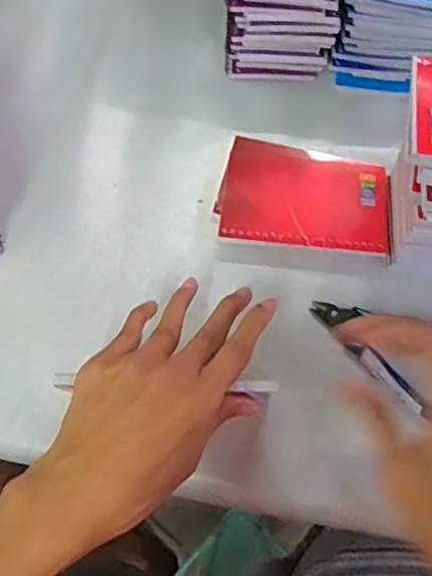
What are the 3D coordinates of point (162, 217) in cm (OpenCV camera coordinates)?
(-4.3, -5.9, 48.7)

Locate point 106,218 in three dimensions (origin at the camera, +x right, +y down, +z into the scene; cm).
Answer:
(-8.9, -5.8, 48.8)

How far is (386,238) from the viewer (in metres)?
0.457

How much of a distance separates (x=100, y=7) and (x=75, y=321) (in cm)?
32.8

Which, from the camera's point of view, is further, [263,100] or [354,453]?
[263,100]

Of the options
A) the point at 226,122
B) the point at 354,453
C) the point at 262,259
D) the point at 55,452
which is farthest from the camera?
the point at 226,122

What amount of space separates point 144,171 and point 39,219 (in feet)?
0.310

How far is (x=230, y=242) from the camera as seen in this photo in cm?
46.0

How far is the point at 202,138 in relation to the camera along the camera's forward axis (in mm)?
512

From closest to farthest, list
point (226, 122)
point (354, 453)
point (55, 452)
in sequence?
point (55, 452), point (354, 453), point (226, 122)

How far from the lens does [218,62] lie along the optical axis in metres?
0.538

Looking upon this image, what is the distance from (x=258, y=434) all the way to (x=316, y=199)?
18.1 centimetres

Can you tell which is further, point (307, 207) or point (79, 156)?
point (79, 156)

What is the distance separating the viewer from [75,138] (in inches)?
20.65

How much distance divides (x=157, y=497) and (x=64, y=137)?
327mm

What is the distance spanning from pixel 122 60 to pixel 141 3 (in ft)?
0.241

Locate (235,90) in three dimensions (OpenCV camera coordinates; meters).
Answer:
(0.017, -0.181, 0.528)

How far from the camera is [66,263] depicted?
1.551 feet

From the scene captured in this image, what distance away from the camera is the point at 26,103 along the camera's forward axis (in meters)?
0.538

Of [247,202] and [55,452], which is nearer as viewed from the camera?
[55,452]

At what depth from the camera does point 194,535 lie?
3.688ft

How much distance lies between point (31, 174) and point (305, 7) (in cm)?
27.2

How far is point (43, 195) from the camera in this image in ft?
1.632
